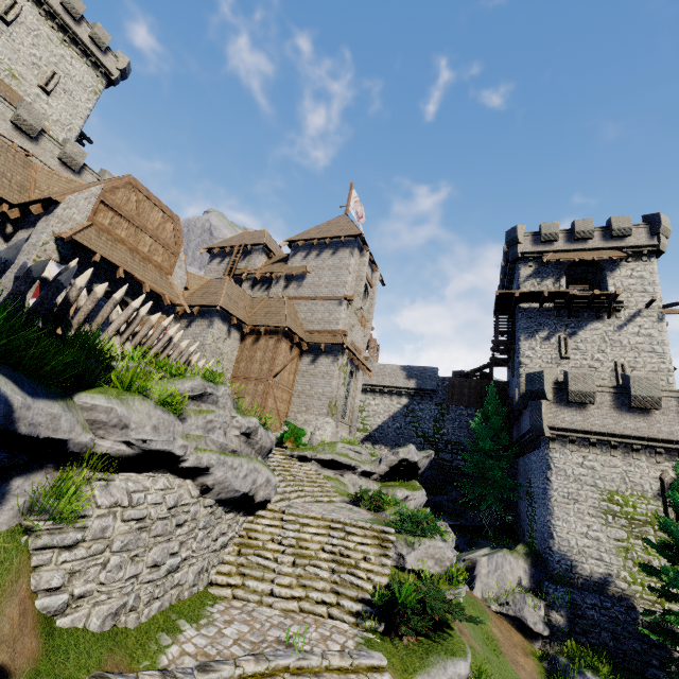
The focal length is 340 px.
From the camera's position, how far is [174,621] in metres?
7.42

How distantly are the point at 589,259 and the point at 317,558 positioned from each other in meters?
30.7

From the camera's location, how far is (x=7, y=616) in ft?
15.4

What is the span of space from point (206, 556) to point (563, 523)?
1929 cm

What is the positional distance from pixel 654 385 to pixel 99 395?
25.5 meters

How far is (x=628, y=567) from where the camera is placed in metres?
17.4

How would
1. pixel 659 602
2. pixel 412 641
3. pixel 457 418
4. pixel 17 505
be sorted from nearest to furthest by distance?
1. pixel 17 505
2. pixel 412 641
3. pixel 659 602
4. pixel 457 418

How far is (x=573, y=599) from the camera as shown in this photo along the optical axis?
17188 millimetres

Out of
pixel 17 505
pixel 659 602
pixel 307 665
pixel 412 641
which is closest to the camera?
pixel 17 505

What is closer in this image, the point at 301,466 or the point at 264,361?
the point at 301,466

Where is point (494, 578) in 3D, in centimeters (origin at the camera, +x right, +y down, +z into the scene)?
(861, 1325, 1880)

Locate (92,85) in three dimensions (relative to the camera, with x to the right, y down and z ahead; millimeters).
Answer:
(-23659, -24371, 32562)

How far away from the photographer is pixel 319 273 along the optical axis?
88.5 feet

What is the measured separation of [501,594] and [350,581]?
13103 millimetres

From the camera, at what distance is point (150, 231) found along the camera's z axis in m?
16.5

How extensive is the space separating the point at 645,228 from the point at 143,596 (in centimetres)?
3828

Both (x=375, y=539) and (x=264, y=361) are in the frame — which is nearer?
(x=375, y=539)

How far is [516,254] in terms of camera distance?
30641 mm

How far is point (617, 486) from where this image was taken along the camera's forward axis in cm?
1864

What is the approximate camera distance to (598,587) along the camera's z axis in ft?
57.3

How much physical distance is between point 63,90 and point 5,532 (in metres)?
40.7

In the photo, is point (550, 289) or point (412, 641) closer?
point (412, 641)

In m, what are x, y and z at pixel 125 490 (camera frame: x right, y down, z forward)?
(-4.26, 3.01, 6.76)
